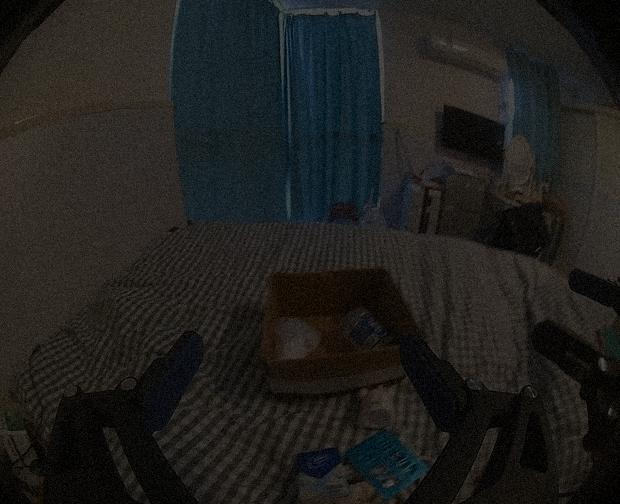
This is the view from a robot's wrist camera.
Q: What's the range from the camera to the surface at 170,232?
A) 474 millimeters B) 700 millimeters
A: B
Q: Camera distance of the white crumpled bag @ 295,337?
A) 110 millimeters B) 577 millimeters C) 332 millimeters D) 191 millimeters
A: C
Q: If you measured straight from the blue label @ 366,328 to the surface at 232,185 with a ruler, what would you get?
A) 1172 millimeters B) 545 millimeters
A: A
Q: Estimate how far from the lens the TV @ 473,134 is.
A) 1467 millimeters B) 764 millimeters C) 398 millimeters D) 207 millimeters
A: A
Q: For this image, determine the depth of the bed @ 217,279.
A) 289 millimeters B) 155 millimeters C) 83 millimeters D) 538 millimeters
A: D
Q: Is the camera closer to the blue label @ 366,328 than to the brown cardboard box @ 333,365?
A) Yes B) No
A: B
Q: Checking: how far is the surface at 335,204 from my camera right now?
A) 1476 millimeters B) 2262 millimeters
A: B
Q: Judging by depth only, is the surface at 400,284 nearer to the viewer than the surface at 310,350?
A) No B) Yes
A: A
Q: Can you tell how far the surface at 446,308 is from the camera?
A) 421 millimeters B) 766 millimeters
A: A
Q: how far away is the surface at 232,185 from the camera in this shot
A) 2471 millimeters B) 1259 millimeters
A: B
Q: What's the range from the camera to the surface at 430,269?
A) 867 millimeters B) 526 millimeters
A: B
